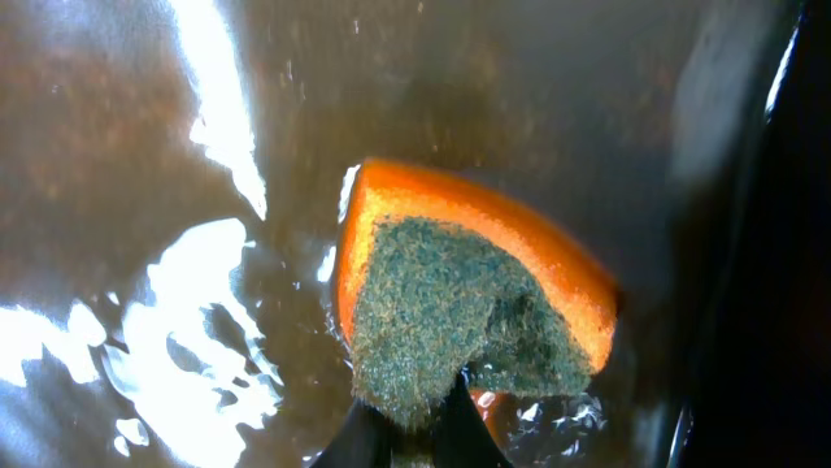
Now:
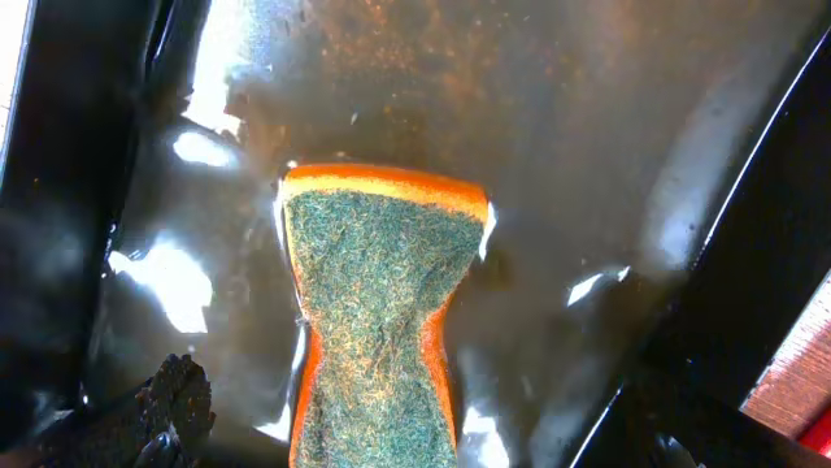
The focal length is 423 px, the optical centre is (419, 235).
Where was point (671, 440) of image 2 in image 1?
on the gripper
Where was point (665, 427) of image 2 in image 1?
on the gripper
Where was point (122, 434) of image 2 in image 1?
on the gripper
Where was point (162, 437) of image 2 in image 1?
on the gripper
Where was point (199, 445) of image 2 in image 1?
on the gripper
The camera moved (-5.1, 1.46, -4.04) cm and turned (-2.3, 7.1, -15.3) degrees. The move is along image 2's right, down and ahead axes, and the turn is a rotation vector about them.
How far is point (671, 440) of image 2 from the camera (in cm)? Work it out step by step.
Same point in image 1: it moves with the camera, so can't triangulate
Estimated depth ≈ 7.8 cm
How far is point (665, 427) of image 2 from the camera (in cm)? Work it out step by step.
Same point in image 1: it moves with the camera, so can't triangulate
Estimated depth ≈ 8.0 cm
